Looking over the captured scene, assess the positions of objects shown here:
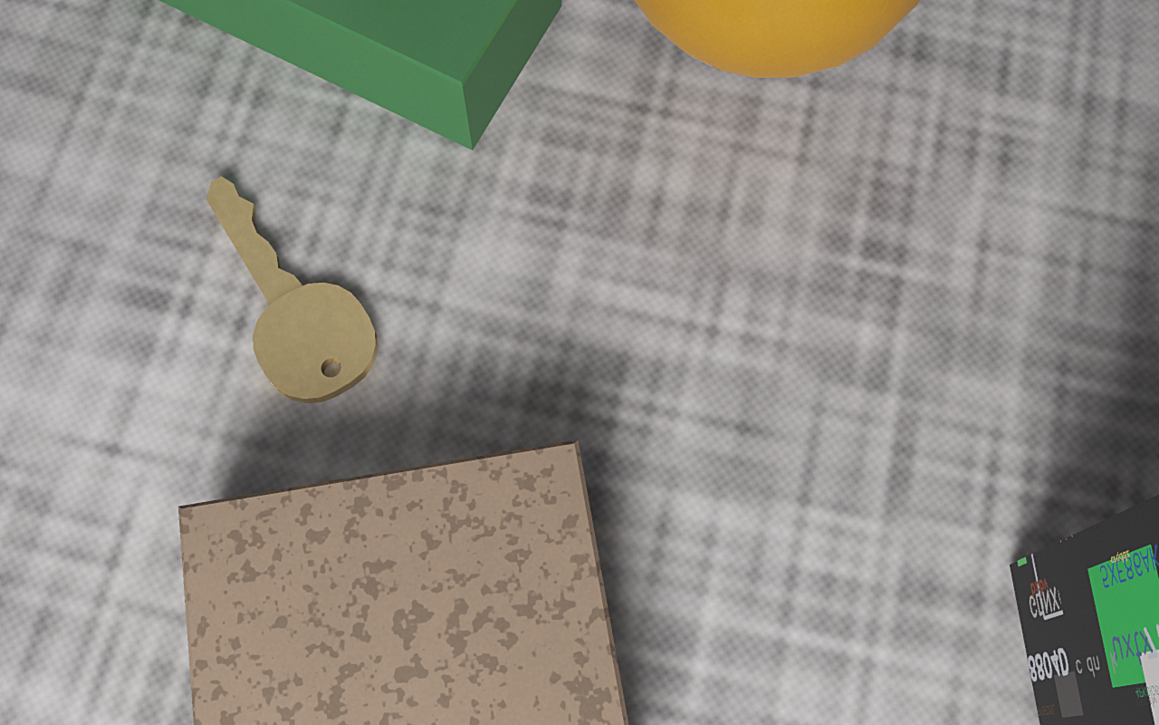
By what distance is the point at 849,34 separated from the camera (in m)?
0.23

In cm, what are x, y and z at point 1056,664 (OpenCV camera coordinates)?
(8.3, 5.3, 21.5)

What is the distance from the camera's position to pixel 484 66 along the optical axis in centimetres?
24.3

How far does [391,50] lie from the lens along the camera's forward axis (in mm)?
239

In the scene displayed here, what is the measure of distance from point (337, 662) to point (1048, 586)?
0.12 meters

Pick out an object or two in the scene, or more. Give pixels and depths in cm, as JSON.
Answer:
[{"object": "key", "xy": [297, 314], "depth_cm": 24.6}]

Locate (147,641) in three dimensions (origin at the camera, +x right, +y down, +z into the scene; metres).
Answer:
(-0.081, 0.052, 0.229)

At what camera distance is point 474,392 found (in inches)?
9.63

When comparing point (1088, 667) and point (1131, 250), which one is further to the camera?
point (1131, 250)

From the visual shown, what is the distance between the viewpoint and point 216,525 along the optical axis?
8.44 inches

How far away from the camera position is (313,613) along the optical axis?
210mm

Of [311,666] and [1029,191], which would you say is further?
[1029,191]

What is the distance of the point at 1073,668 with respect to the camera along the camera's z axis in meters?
0.21

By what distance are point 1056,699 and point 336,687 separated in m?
0.12

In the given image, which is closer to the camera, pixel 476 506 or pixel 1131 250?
pixel 476 506

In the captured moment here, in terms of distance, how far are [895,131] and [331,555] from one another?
14.8cm

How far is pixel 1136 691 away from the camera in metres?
0.18

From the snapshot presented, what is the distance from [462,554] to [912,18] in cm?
15.6
